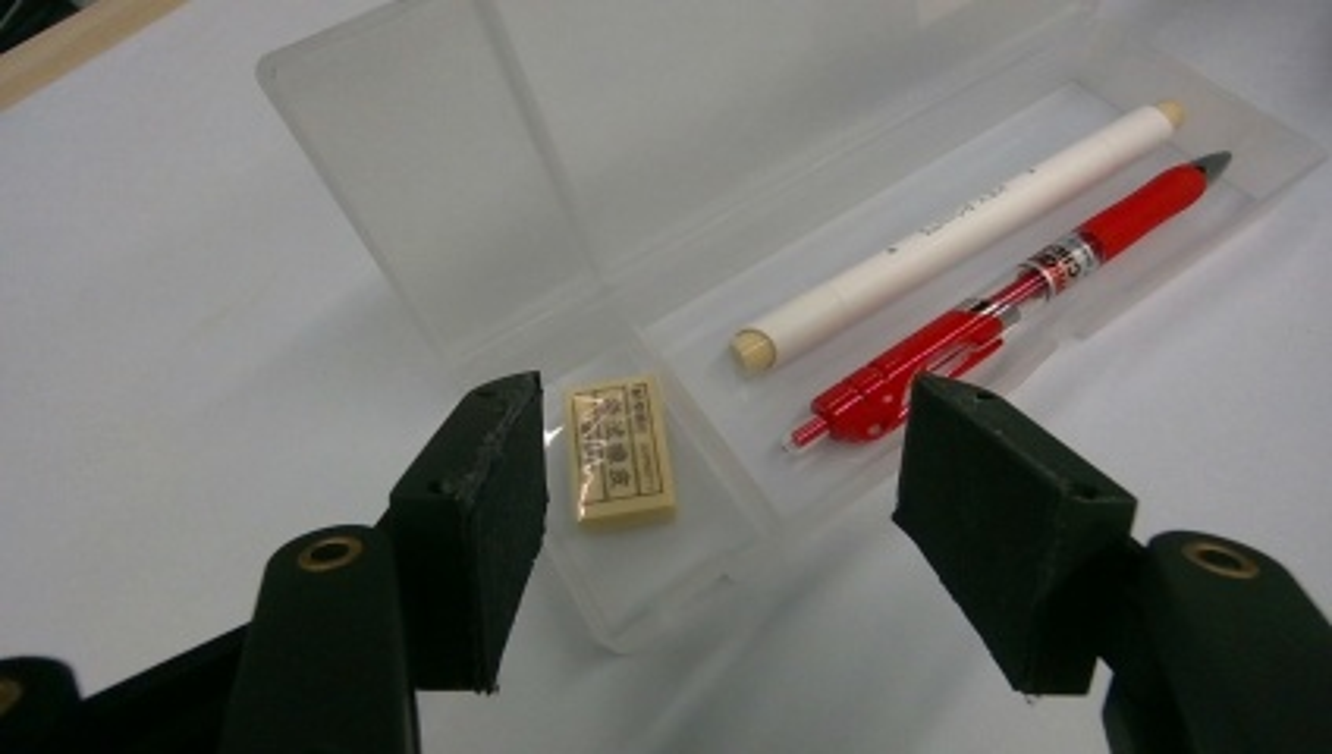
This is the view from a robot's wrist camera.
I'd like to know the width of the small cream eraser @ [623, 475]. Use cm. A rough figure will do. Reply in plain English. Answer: I'd say 2 centimetres.
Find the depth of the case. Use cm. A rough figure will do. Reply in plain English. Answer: I'd say 15 centimetres.
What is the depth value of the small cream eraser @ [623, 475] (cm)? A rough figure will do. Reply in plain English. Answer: The depth is 15 centimetres.
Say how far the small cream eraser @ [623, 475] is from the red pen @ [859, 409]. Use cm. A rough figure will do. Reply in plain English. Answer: I get 6 centimetres.
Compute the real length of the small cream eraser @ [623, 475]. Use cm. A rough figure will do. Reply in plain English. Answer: It's 3 centimetres long.
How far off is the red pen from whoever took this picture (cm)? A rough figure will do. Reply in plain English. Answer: Approximately 16 centimetres.
